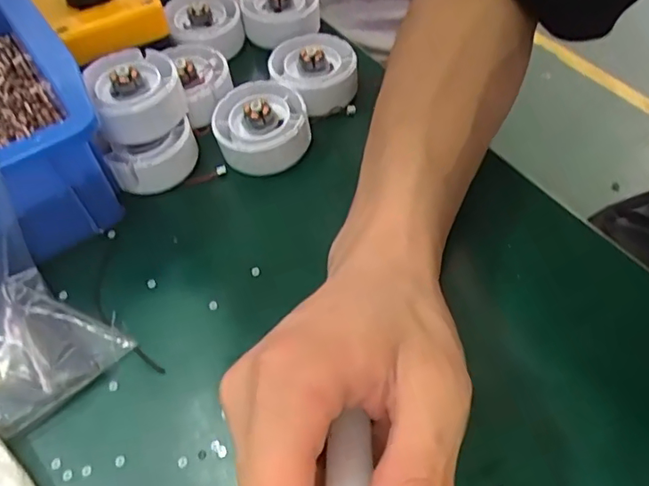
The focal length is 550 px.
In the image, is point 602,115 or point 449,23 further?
point 602,115

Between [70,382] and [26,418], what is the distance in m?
0.022

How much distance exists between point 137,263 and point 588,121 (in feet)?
3.882

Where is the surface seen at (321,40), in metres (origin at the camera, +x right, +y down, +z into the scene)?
(-0.002, -0.129, 0.352)

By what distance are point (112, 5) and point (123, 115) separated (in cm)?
9.3

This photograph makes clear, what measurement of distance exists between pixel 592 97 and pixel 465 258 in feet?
3.615

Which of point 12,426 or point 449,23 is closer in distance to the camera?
point 12,426

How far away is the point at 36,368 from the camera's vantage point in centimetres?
23.7

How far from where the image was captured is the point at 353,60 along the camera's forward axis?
33.9 cm

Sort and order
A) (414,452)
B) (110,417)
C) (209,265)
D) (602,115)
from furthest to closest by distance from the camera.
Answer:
1. (602,115)
2. (209,265)
3. (110,417)
4. (414,452)

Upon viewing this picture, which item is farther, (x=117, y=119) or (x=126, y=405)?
(x=117, y=119)

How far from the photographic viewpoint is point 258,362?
15.9 cm

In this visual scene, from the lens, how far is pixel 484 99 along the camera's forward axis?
28.1 centimetres

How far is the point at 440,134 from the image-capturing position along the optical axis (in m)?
0.256

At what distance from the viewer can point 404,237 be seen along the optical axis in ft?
0.717

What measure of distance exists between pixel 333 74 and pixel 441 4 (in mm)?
72

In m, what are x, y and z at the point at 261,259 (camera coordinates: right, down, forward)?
(-0.032, 0.009, 0.282)

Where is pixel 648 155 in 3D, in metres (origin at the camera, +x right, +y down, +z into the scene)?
(0.748, -0.202, 1.249)

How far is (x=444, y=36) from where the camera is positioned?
0.992 feet

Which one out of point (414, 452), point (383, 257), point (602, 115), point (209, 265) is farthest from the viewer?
point (602, 115)

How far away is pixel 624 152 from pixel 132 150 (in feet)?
4.061

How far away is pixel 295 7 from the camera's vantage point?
0.380 meters

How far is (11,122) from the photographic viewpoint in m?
0.306
